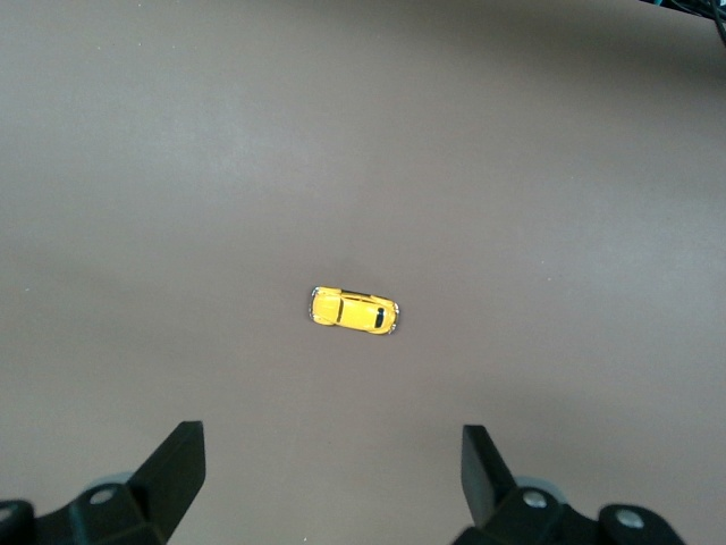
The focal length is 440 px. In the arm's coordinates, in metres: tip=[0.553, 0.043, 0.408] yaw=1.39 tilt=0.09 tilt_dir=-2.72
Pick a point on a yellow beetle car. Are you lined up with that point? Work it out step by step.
Yellow beetle car: pixel (334, 305)
Spot straight below the gripper: (370, 310)
Offset right in the picture ≈ -0.045 m
Offset up in the picture ≈ 0.005 m
Picture right, in the arm's axes = (cos(yaw), sin(yaw)) = (cos(1.39), sin(1.39)) = (0.180, 0.984)
Picture up, in the arm's axes = (-sin(yaw), cos(yaw)) = (-0.984, 0.180)
Move = offset right * picture right + offset up * picture up = -0.045 * (0.180, 0.984) + 0.005 * (-0.984, 0.180) = (-0.013, -0.043) m
New position = tip + move = (0.553, 0.043) + (-0.013, -0.043) = (0.540, 0.000) m
Distance to move = sqrt((-0.013)^2 + (-0.043)^2) = 0.045 m
Lined up (within 0.02 m)? 0.045 >= 0.02, so no
